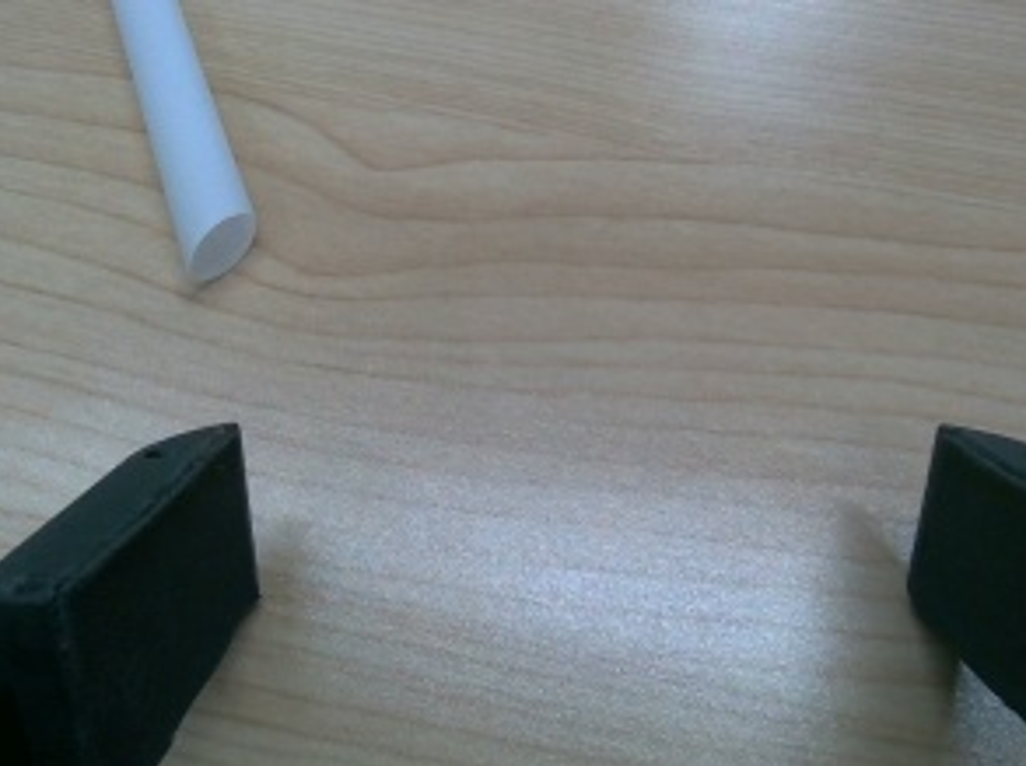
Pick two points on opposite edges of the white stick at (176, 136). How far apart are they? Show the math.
Actual size ≈ 1.2 cm
Endpoints: (151, 143), (218, 125)
Apparent size = √((218 - 151)² + (143 - 125)²) = 69 px
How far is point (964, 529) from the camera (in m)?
0.078
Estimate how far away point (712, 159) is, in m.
0.136
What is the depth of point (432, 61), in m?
0.148
